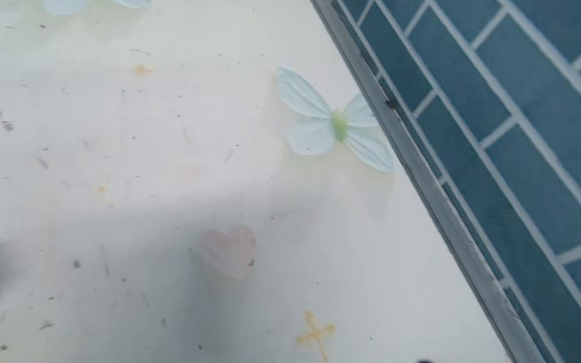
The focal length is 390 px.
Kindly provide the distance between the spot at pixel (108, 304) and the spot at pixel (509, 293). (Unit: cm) 31.2
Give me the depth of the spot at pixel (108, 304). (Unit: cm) 20.2
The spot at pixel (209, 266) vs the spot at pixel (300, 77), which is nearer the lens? spot at pixel (209, 266)
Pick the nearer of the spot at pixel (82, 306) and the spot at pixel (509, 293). spot at pixel (82, 306)
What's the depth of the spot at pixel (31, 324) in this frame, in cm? 18.2
